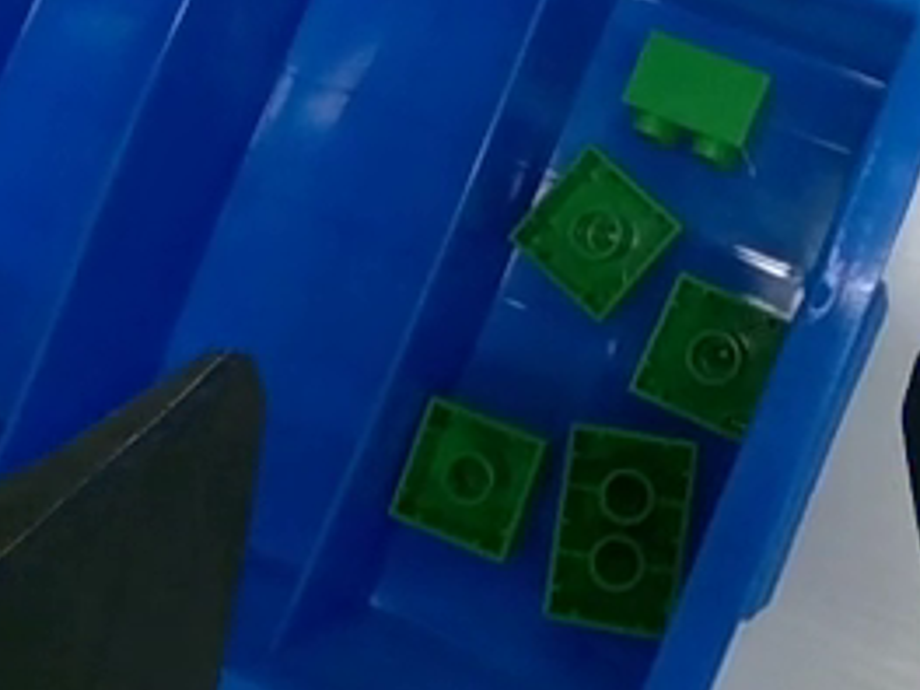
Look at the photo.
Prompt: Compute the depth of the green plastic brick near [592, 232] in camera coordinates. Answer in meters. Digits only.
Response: 0.342

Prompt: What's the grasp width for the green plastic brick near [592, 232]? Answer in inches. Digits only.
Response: 1.2

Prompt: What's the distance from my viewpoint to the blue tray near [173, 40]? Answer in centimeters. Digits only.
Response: 33.0

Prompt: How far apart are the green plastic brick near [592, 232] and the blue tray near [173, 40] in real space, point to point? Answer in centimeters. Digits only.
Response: 11.1

